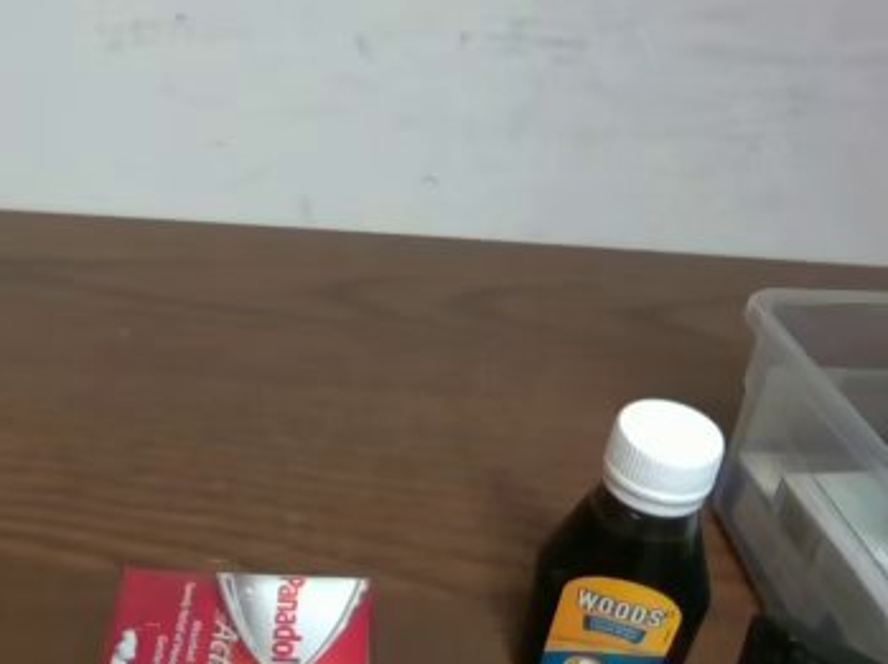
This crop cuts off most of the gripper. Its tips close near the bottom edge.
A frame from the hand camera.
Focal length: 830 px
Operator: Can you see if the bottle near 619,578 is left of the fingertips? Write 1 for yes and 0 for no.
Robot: 0
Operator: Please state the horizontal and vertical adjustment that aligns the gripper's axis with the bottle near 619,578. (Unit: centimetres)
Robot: 8.9 centimetres to the right and 9.2 centimetres down
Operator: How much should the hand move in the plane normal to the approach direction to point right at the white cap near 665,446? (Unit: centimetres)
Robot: 9.5 centimetres to the right and 4.8 centimetres down
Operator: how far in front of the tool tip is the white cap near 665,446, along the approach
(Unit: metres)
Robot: 0.126 metres
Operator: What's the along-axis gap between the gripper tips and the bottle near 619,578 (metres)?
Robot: 0.123 metres
